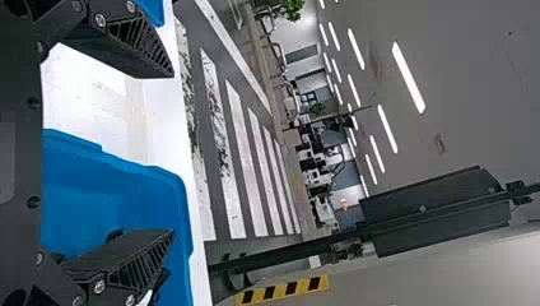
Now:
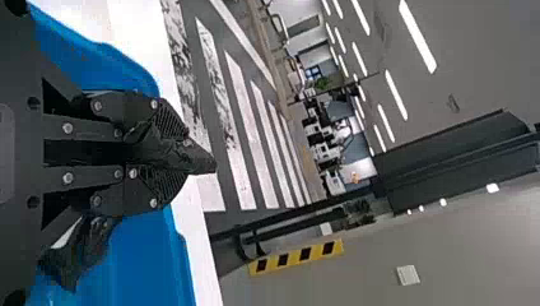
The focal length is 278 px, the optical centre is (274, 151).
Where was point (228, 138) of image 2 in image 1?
[223, 166]
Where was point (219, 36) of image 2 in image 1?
[221, 64]
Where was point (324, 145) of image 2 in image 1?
[315, 171]
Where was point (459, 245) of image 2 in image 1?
[439, 288]
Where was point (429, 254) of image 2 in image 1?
[411, 295]
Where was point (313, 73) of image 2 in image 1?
[309, 98]
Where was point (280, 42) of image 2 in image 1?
[279, 68]
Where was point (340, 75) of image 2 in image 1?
[335, 103]
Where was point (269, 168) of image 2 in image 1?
[261, 196]
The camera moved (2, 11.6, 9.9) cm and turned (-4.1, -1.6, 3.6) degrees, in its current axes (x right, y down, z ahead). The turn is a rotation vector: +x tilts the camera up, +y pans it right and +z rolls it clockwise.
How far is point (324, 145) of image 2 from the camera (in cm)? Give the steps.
Same point in image 1: (315, 171)
Lens distortion: small
Without the rotation = (315, 171) rotated by (4.1, 1.6, -3.6) degrees = (323, 148)
Shift in y = 148 - 145 = 3 px, too small to triangulate
Depth by eye ≈ 817.7 cm
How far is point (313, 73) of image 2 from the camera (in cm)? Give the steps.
Same point in image 1: (309, 98)
Lens distortion: small
Without the rotation = (309, 98) rotated by (4.1, 1.6, -3.6) degrees = (313, 74)
Shift in y = 74 - 73 = 1 px, too small to triangulate
Depth by eye ≈ 795.9 cm
